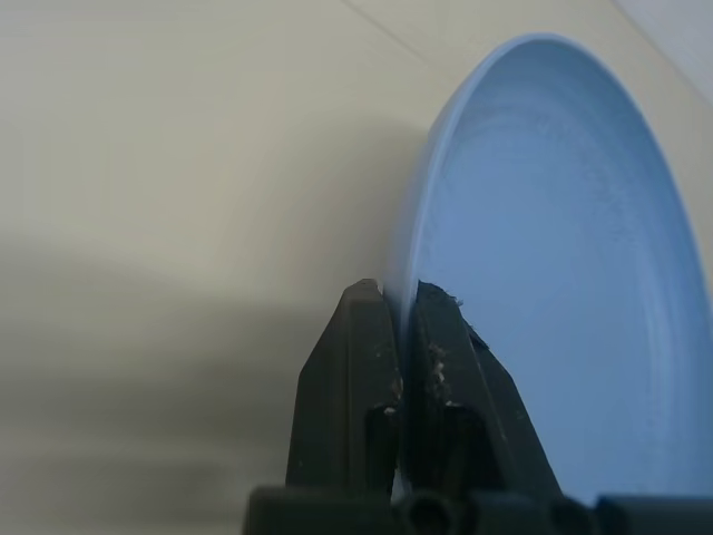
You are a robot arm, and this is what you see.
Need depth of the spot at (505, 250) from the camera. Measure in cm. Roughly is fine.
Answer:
Approximately 14 centimeters
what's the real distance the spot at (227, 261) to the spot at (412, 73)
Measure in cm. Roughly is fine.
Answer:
Approximately 14 centimeters
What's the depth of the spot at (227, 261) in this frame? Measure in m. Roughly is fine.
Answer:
Approximately 0.14 meters
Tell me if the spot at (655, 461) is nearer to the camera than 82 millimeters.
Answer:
No
